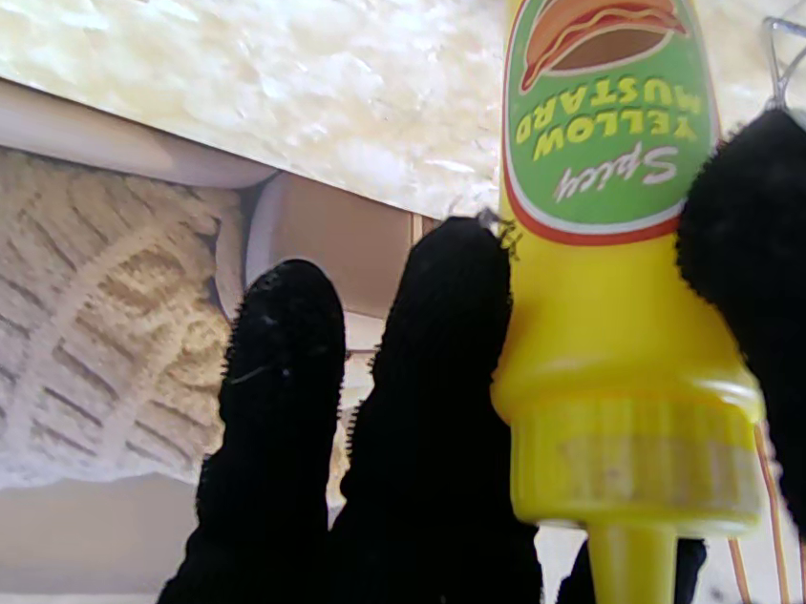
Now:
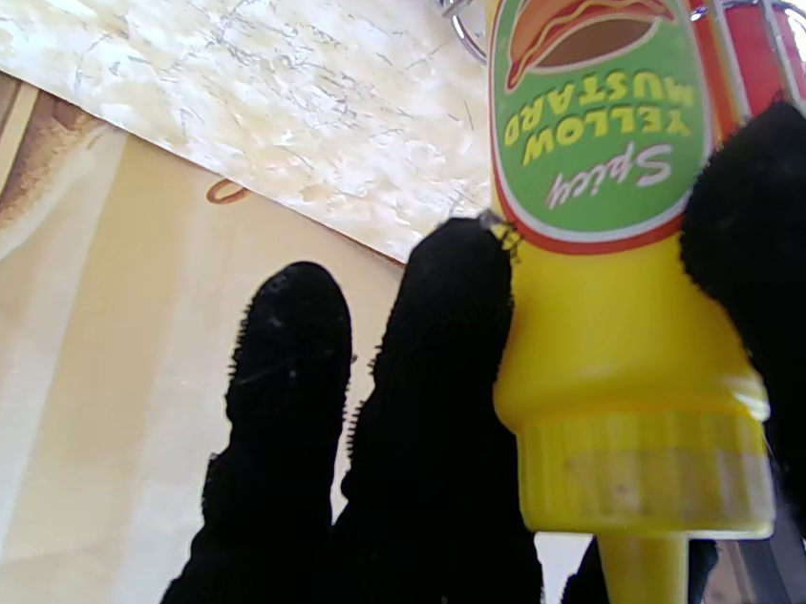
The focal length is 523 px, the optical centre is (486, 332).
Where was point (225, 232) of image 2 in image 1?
hidden
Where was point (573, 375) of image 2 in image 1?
moved
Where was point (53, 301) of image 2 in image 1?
hidden
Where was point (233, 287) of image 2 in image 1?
hidden
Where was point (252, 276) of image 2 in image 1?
hidden
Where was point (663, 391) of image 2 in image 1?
moved
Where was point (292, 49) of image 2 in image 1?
hidden
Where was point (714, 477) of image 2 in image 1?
moved
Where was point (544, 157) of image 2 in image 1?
moved
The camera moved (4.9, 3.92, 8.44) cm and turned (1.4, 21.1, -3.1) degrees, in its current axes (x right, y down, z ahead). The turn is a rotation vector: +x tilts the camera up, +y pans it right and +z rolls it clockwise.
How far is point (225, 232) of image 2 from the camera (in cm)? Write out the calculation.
Match in image 1: hidden, so can't triangulate
Depth by eye ≈ 30.8 cm
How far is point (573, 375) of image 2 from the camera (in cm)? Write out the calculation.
Match in image 1: it moved, so can't triangulate
Depth by eye ≈ 8.0 cm
